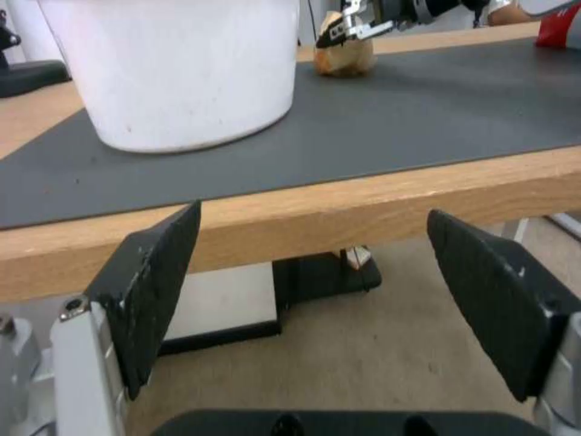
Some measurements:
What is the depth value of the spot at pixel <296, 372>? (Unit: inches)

Estimated at 37.9 inches.

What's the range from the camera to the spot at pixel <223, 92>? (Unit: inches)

Roughly 8.4 inches.

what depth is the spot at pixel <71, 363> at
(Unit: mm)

63 millimetres, roughly.

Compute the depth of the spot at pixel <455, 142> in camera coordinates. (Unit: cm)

Depth: 21.0 centimetres.

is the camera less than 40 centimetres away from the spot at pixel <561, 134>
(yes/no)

yes

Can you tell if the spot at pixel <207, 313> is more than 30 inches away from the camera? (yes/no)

yes

